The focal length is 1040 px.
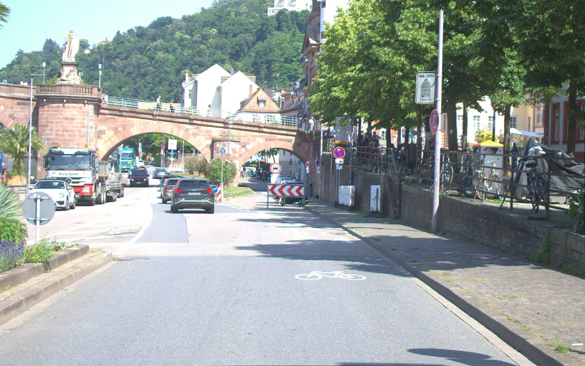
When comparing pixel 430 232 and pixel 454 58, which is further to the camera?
pixel 454 58

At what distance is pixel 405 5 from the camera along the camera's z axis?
31059mm

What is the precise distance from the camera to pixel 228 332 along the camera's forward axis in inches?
381

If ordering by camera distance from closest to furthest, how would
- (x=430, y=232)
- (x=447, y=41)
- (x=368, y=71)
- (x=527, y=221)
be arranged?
1. (x=527, y=221)
2. (x=430, y=232)
3. (x=447, y=41)
4. (x=368, y=71)

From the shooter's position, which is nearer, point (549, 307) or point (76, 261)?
point (549, 307)

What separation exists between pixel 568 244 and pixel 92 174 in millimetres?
43491

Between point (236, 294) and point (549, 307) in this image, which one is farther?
point (236, 294)

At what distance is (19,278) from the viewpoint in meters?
11.9

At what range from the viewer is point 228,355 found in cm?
843

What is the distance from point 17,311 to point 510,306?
5.09 metres

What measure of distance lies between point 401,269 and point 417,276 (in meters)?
1.10

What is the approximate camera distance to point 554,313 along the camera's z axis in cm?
1033

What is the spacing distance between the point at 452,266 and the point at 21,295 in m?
7.20

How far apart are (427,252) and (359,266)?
222cm

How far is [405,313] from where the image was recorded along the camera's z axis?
441 inches

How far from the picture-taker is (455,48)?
2706 cm

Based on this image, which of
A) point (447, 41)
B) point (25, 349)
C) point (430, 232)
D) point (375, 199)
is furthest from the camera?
point (375, 199)

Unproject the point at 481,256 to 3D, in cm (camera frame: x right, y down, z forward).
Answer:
(327, 132, 1788)

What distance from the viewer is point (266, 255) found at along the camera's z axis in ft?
63.2

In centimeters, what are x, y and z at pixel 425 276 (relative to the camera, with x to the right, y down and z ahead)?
(199, 143, 1546)

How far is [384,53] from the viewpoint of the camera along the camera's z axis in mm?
29222

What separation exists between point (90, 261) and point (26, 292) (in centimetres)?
427

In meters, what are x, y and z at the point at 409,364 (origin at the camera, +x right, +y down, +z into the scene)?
(0.94, 1.44, 8.19)
